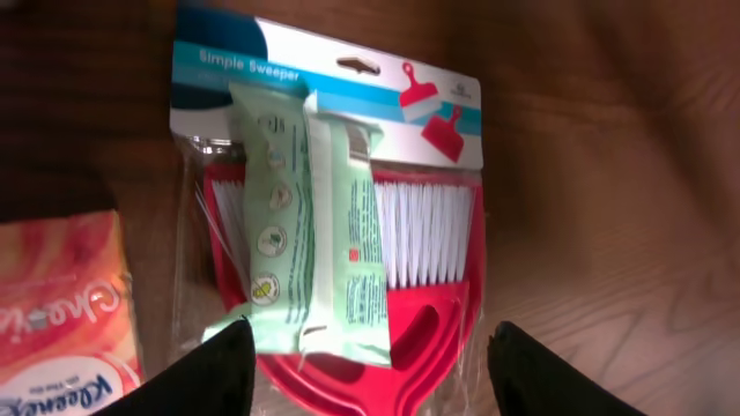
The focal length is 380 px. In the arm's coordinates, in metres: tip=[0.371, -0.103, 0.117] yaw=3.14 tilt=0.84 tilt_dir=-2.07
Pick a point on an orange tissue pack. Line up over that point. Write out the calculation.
Orange tissue pack: pixel (58, 324)
Spot straight below the gripper: (289, 326)
Offset right in the image: about -0.082 m
Offset up in the image: about 0.001 m
Image right, in the arm's axes = (cos(yaw), sin(yaw)) = (cos(3.14), sin(3.14)) = (-1.000, 0.002)
Image up, in the arm's axes = (-sin(yaw), cos(yaw)) = (-0.002, -1.000)
Move = offset right * image right + offset up * image up = -0.082 * (-1.000, 0.002) + 0.001 * (-0.002, -1.000) = (0.082, -0.001) m
New position = tip + move = (0.371, -0.103) + (0.082, -0.001) = (0.453, -0.104) m
Distance to move = sqrt(0.082^2 + (-0.001)^2) = 0.082 m
Already lined up (within 0.02 m)? 0.082 >= 0.02, so no
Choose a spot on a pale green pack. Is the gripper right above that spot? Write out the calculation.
Pale green pack: pixel (306, 231)
Spot straight below the gripper: (289, 326)
Offset right in the image: about 0.005 m
Offset up in the image: about 0.042 m
Image right, in the arm's axes = (cos(yaw), sin(yaw)) = (cos(3.14), sin(3.14)) = (-1.000, 0.002)
Image up, in the arm's axes = (-sin(yaw), cos(yaw)) = (-0.002, -1.000)
Move = offset right * image right + offset up * image up = 0.005 * (-1.000, 0.002) + 0.042 * (-0.002, -1.000) = (-0.005, -0.042) m
New position = tip + move = (0.371, -0.103) + (-0.005, -0.042) = (0.366, -0.145) m
Distance to move = sqrt((-0.005)^2 + (-0.042)^2) = 0.042 m
Lined up (within 0.02 m)? 0.042 >= 0.02, so no
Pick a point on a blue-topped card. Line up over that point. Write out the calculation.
Blue-topped card: pixel (346, 80)
Spot straight below the gripper: (289, 326)
Offset right in the image: about 0.030 m
Offset up in the image: about 0.139 m
Image right, in the arm's axes = (cos(yaw), sin(yaw)) = (cos(3.14), sin(3.14)) = (-1.000, 0.002)
Image up, in the arm's axes = (-sin(yaw), cos(yaw)) = (-0.002, -1.000)
Move = offset right * image right + offset up * image up = 0.030 * (-1.000, 0.002) + 0.139 * (-0.002, -1.000) = (-0.030, -0.139) m
New position = tip + move = (0.371, -0.103) + (-0.030, -0.139) = (0.341, -0.242) m
Distance to move = sqrt((-0.030)^2 + (-0.139)^2) = 0.142 m
Already lined up (within 0.02 m)? 0.142 >= 0.02, so no
